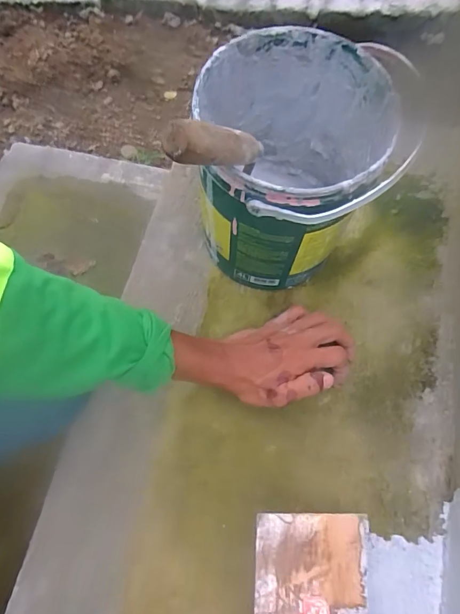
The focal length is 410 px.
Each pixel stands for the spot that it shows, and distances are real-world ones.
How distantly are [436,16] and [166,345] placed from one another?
1.637 meters

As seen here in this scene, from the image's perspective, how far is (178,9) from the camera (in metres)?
1.478

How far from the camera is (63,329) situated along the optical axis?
0.307 meters

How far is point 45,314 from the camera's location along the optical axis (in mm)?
298

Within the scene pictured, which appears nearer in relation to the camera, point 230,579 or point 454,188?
point 230,579

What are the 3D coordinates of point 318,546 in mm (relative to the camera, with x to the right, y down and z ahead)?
(81, 219, 373)

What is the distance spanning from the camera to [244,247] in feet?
1.335

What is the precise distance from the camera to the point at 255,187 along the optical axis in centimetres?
30.7

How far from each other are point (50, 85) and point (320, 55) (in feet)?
4.929

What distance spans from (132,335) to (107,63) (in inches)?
58.91

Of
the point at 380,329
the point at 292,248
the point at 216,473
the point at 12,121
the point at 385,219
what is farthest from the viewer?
the point at 12,121

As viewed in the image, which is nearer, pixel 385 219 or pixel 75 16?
pixel 385 219

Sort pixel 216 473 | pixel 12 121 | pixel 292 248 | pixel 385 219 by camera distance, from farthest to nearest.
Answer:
1. pixel 12 121
2. pixel 385 219
3. pixel 216 473
4. pixel 292 248

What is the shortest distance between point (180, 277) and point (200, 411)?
16.0 cm

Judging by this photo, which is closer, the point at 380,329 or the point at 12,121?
the point at 380,329

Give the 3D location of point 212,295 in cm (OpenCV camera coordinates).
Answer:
(-2.2, -1.4, 49.5)

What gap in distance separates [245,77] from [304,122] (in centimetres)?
8.4

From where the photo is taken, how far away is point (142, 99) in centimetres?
141.9

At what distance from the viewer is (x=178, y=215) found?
1.735 ft

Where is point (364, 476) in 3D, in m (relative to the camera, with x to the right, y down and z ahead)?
(0.142, 0.179, 0.429)

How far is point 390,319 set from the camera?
19.04 inches

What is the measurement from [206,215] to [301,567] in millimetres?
341

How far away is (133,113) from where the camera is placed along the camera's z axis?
4.577 feet
